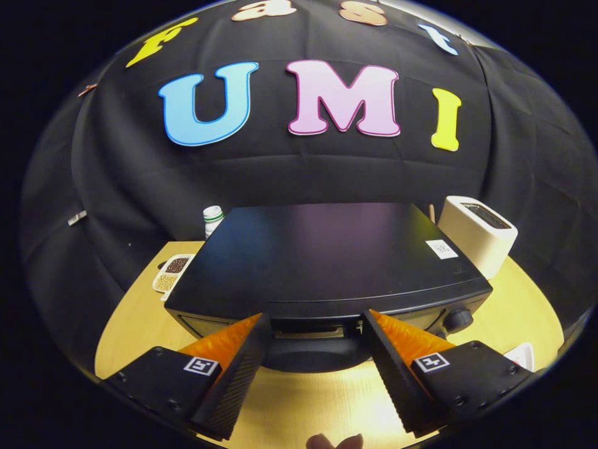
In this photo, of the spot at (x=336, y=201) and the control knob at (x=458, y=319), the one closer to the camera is the control knob at (x=458, y=319).
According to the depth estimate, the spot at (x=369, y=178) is 64.2 cm from the camera.
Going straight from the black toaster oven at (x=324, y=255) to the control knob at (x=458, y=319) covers 15.9 cm.
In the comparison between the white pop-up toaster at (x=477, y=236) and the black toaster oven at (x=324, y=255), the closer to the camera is the black toaster oven.
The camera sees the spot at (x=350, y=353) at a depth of 12.1 cm.
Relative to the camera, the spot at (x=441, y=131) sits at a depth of 54.0 cm.
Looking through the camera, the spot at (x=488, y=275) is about 32.5 cm away.
